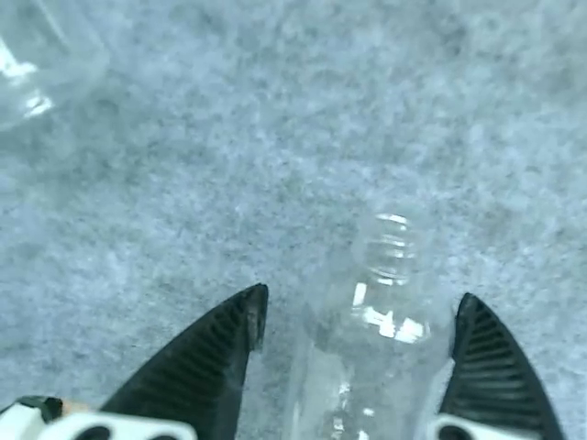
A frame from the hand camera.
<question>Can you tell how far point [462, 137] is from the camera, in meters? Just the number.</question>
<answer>0.11</answer>
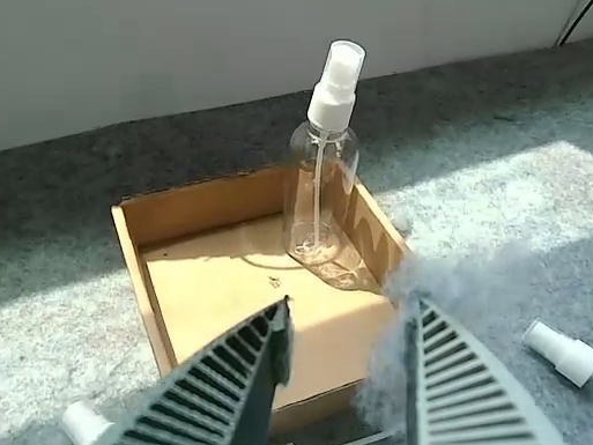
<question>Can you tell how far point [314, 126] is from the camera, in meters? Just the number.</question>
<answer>0.28</answer>
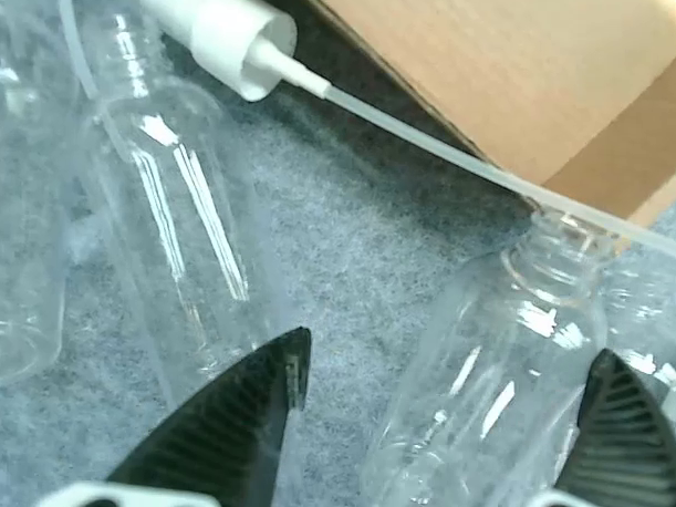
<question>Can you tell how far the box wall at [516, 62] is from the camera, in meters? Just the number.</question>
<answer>0.15</answer>
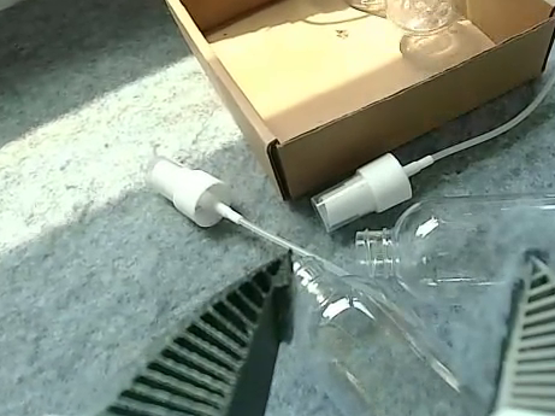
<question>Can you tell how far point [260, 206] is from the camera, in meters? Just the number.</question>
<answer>0.26</answer>
